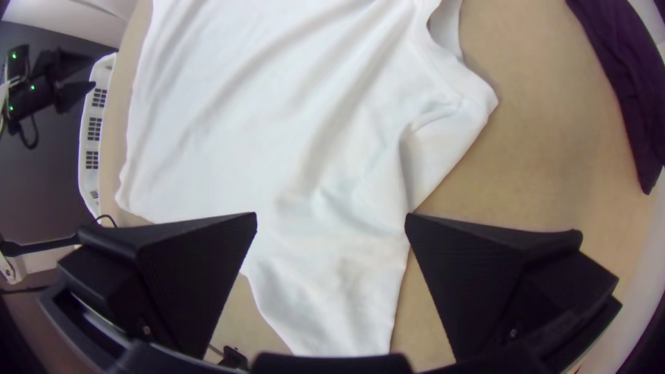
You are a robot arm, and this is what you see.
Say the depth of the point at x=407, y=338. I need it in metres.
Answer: About 0.193 m.
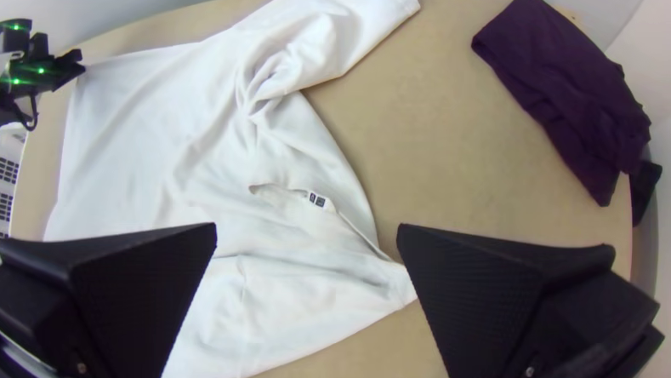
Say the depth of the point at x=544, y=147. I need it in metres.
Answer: About 0.282 m.
